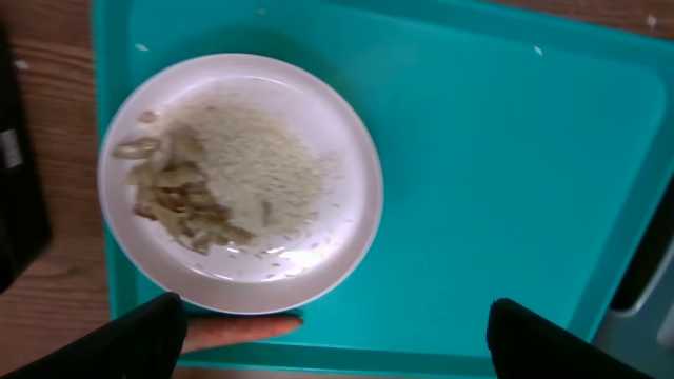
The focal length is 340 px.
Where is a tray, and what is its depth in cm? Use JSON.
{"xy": [509, 99], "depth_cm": 24.5}
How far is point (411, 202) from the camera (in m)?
0.265
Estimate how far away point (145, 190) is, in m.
0.226
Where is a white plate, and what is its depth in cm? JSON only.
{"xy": [249, 282], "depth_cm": 27.1}
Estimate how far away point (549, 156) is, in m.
0.262
